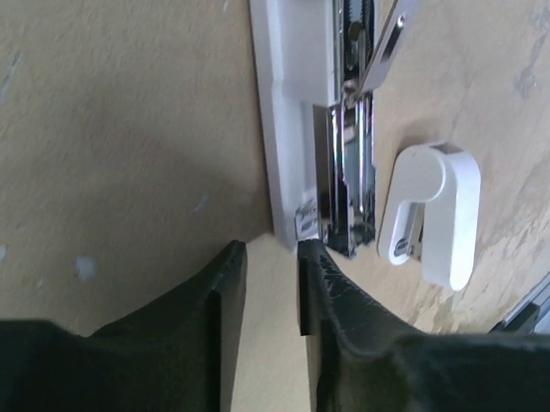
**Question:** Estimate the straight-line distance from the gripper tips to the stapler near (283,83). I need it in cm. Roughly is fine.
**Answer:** That's about 6cm.

